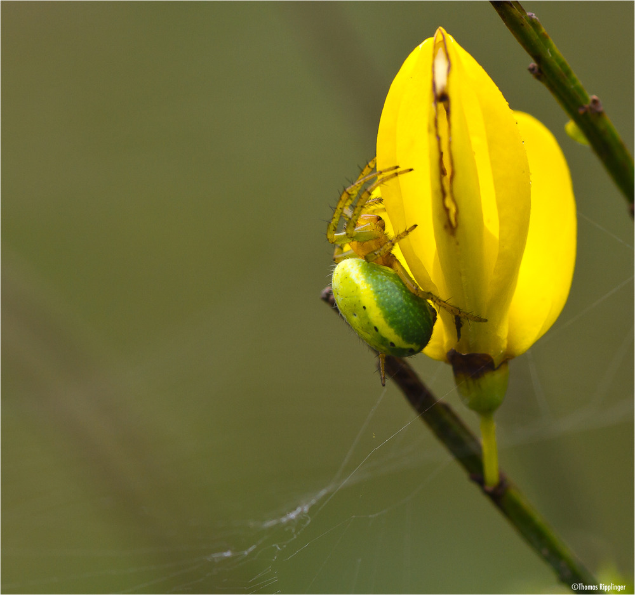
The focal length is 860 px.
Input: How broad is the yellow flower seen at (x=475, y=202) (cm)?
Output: Approx. 0.8 centimetres
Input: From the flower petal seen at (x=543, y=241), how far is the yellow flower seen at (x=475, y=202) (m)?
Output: Approx. 0.007 metres
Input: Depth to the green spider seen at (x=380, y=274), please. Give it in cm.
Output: Approx. 4.7 centimetres
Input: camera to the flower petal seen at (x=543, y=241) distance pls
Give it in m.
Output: Approx. 0.043 metres
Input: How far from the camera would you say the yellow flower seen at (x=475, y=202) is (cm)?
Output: Approx. 3.8 centimetres
